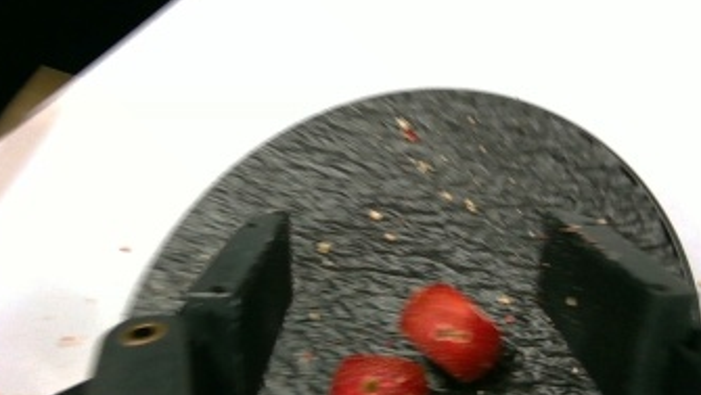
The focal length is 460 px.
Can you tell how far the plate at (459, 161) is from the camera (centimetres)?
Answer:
About 19.3cm
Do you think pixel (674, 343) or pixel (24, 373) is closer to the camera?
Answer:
Pixel (674, 343)
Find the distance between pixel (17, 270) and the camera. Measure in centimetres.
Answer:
About 29.0cm
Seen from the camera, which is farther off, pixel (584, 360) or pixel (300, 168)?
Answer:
Pixel (300, 168)
